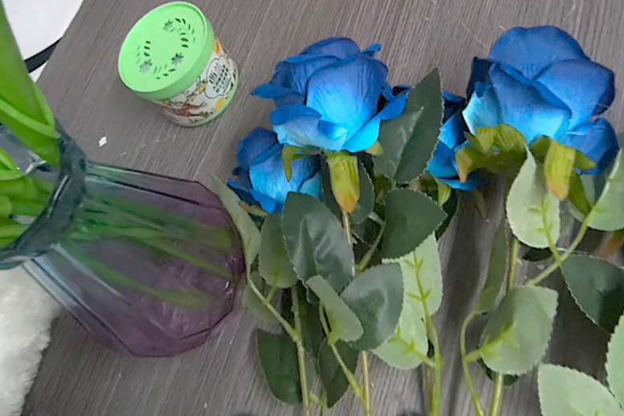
Question: In a camera coordinate system whose z axis points into the scene, would the green-lidded jar sit at a higher z than the vase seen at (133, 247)?
Answer: yes

Question: Moving the green-lidded jar away from the photo's centre by pushing: which side is the pusher on, left or right?
Answer: right

Question: Is it true that the vase is anywhere but the right half of the image?
Answer: yes

Question: Of the right or left border of the picture, which does the green-lidded jar sit nearer to?
Answer: left

